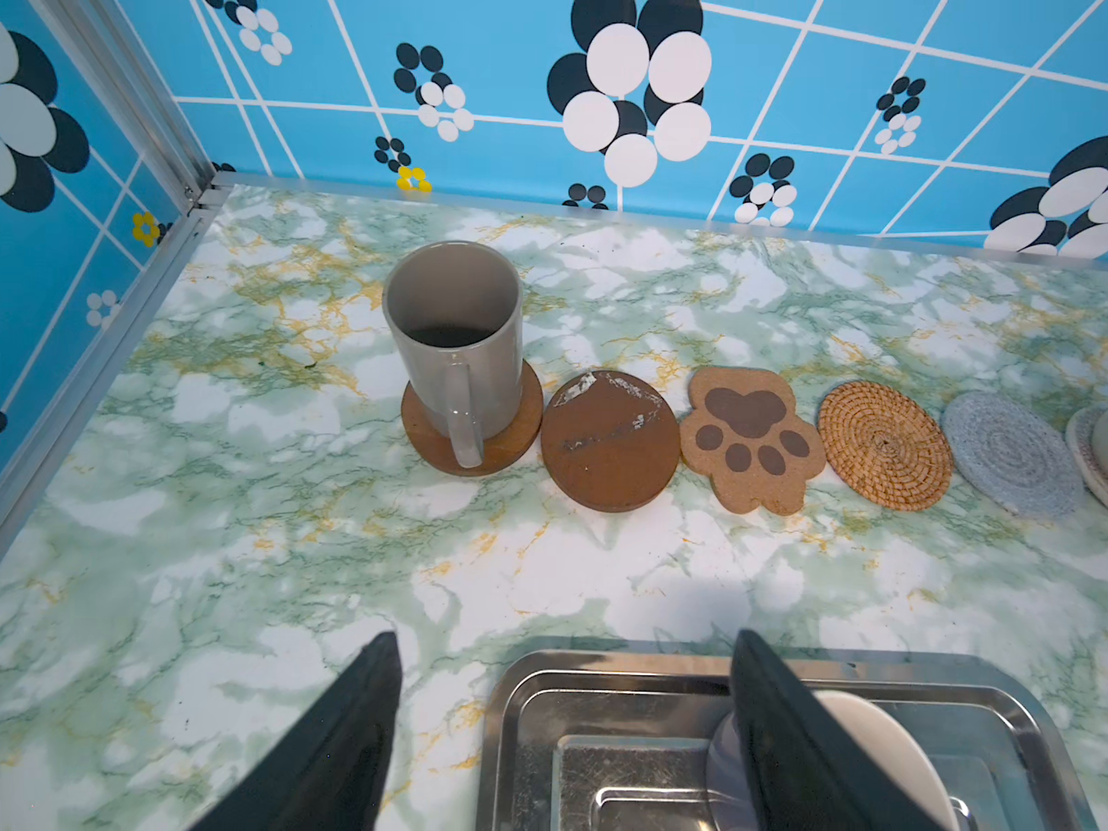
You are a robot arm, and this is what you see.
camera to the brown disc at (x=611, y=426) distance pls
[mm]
366mm
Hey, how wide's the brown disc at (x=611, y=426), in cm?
10.6cm
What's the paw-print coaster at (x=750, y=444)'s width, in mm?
114mm
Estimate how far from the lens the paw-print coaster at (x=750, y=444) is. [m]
0.373m
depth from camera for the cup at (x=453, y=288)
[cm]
31.1cm
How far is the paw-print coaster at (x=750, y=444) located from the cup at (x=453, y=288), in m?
0.253m
